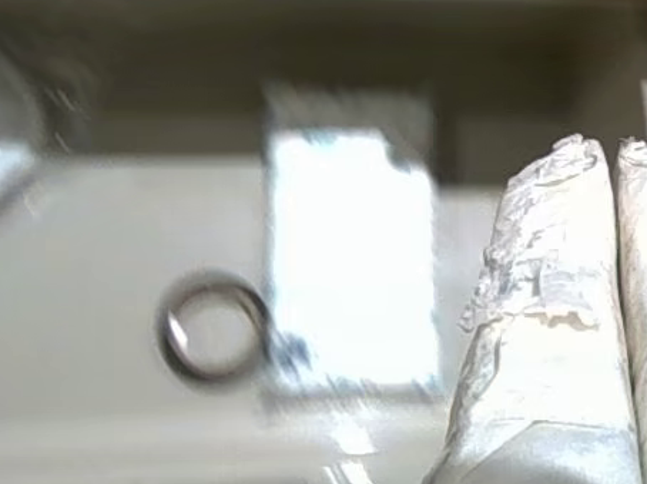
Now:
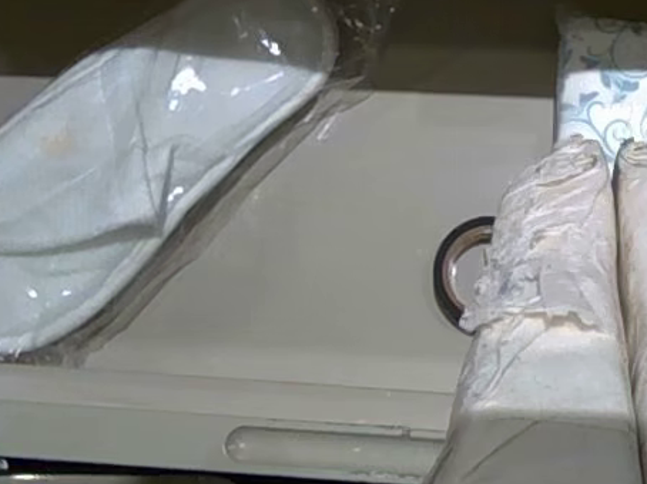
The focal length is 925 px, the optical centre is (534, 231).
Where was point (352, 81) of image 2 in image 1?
[63, 155]
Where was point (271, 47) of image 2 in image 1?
out of view
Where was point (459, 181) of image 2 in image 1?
[177, 243]
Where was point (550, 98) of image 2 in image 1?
[259, 160]
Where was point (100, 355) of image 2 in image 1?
out of view
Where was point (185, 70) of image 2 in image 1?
out of view
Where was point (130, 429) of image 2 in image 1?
out of view
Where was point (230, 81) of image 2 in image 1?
out of view
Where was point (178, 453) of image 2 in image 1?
out of view
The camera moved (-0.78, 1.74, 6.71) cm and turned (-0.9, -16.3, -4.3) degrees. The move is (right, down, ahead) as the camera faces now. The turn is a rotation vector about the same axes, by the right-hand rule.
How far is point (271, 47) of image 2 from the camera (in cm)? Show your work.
Same point in image 1: out of view, so can't triangulate
Depth ≈ 52.7 cm
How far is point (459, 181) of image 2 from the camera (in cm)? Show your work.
Same point in image 1: (177, 243)
Lens distortion: small
Corrected for the turn = (177, 243) rotated by (0.9, 16.3, 4.3) degrees = (457, 213)
Disparity in y = 213 − 181 = 32 px
Pixels from centre = 213 − 231 = -18 px
Depth = (focal length × move down − pixels from centre × move ahead) / disparity = (925 × 1.74 − (-18) × 6.71) / 32 = (1609.5 − (-120.78)) / 32 = 1730.28 / 32 = 54.1 cm
